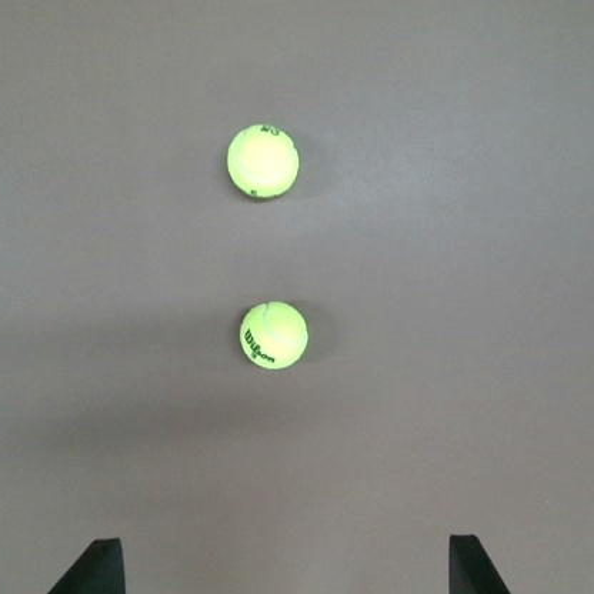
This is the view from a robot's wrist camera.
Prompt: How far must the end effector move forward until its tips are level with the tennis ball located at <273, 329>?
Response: Approximately 37.8 centimeters.

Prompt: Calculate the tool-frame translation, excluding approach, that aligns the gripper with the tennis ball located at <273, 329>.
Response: Left: 3.3 centimeters, up: 3.2 centimeters.

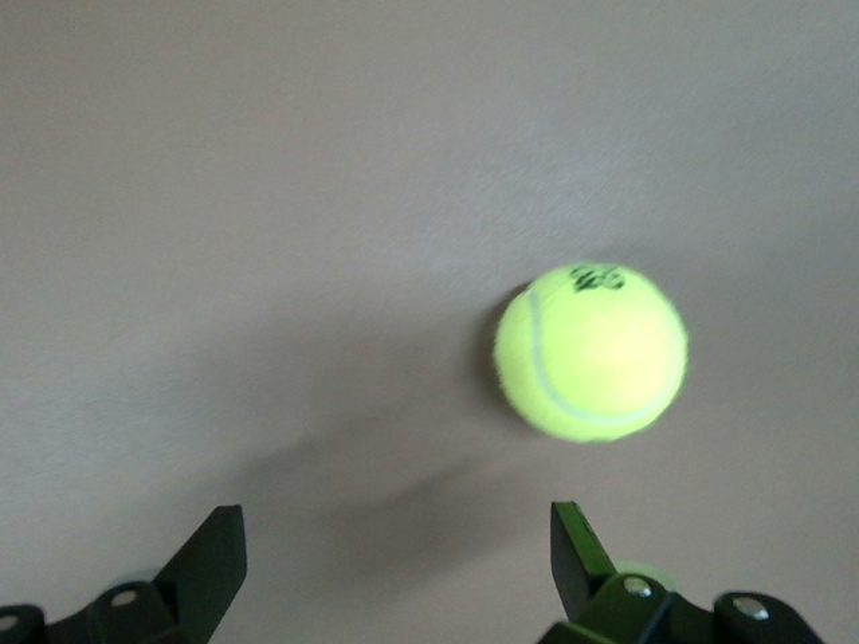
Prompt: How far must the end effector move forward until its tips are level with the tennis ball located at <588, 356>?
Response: Approximately 1.4 centimeters.

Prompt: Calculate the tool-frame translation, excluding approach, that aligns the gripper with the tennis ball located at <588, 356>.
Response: Right: 6.3 centimeters, up: 4.8 centimeters.

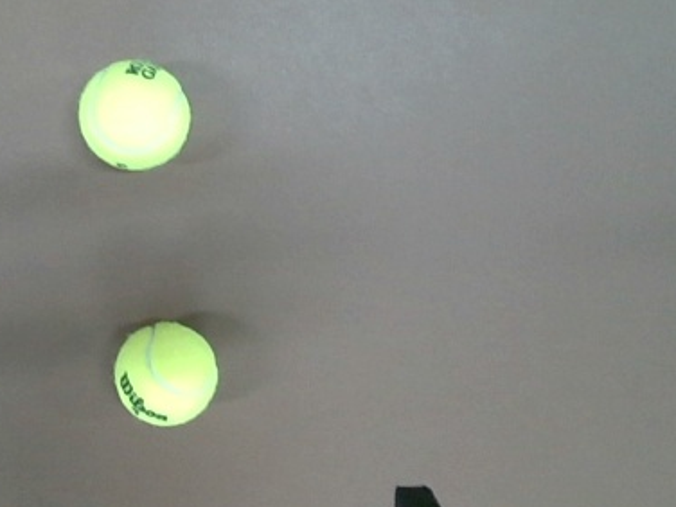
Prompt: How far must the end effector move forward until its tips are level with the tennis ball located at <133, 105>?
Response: Approximately 25.5 centimeters.

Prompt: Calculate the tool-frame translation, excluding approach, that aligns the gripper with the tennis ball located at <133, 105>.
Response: Left: 4.6 centimeters, up: 11.3 centimeters.

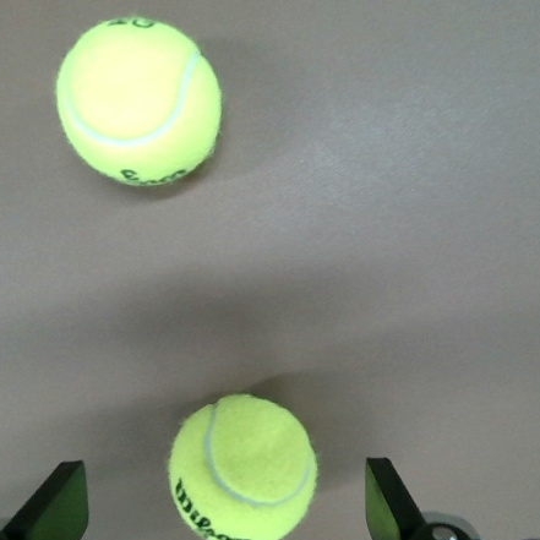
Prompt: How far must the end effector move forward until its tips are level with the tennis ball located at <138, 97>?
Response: Approximately 3.0 centimeters.

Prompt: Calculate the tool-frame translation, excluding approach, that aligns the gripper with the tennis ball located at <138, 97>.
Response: Left: 3.4 centimeters, up: 13.2 centimeters.

